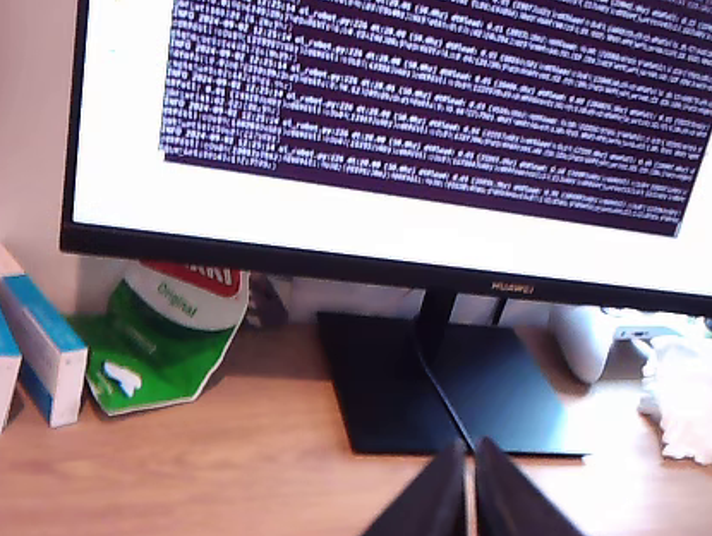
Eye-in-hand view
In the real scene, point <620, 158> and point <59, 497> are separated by 39.4 centimetres, point to point.
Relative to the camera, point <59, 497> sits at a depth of 43.7 centimetres.
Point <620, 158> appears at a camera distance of 50.6 centimetres.
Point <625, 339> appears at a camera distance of 69.1 centimetres.
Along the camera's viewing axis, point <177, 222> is 47.8 centimetres out.
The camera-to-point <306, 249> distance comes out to 49.7 centimetres.
